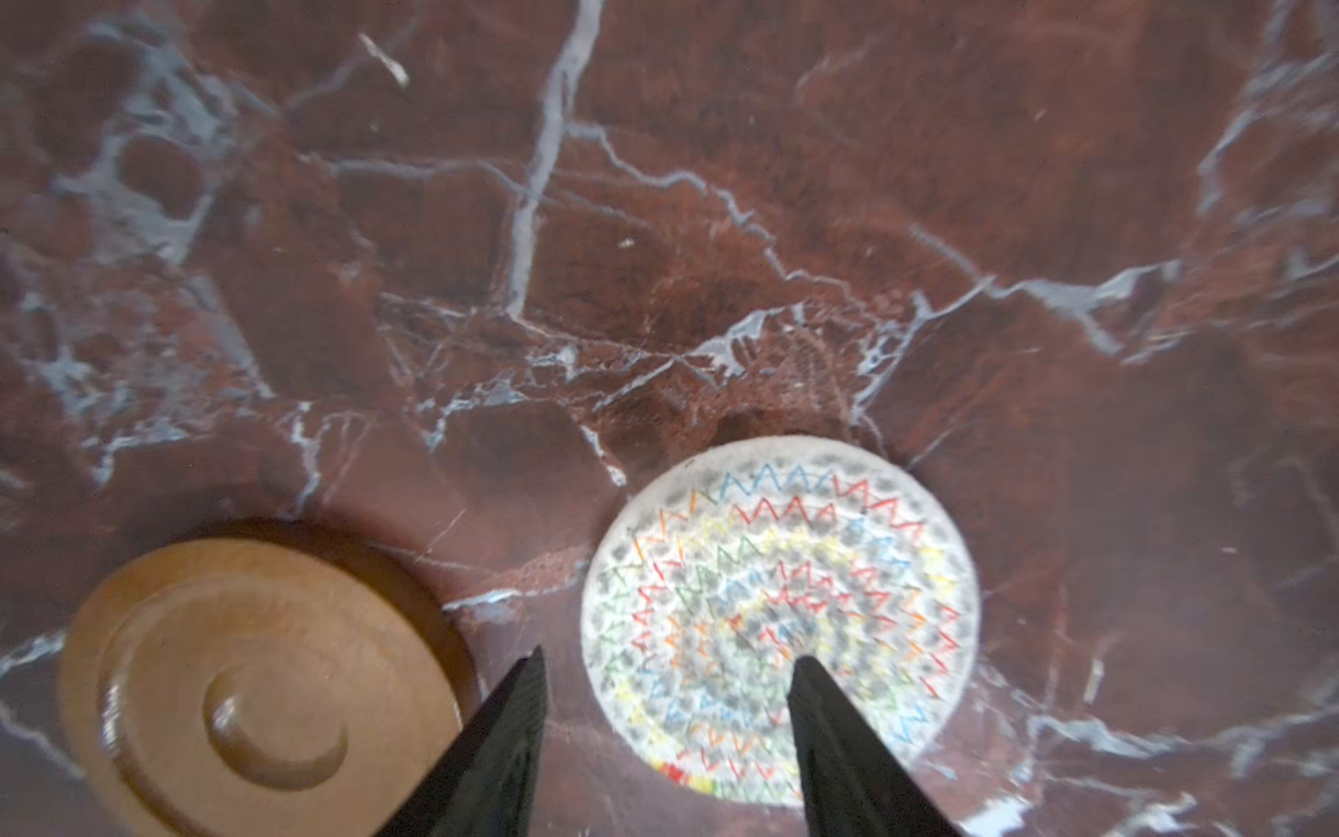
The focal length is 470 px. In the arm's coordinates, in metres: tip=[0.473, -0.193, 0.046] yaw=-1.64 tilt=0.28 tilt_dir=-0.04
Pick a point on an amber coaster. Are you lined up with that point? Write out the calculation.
Amber coaster: at (258, 702)
Going straight down, the gripper lands at: (663, 599)
Offset right in the image ≈ -0.113 m
Offset up in the image ≈ -0.031 m
Image right, in the arm's axes = (cos(yaw), sin(yaw)) = (cos(-1.64), sin(-1.64)) = (-0.069, -0.998)
Image up, in the arm's axes = (-sin(yaw), cos(yaw)) = (0.998, -0.069)
Move = offset right · image right + offset up · image up = -0.113 · (-0.069, -0.998) + (-0.031) · (0.998, -0.069) = (-0.023, 0.115) m
Goal = tip + move = (0.473, -0.193) + (-0.023, 0.115) = (0.450, -0.078) m
Distance to move = √((-0.023)² + 0.115²) = 0.117 m
Lined up (within 0.02 m)? 0.117 ≥ 0.02, so no
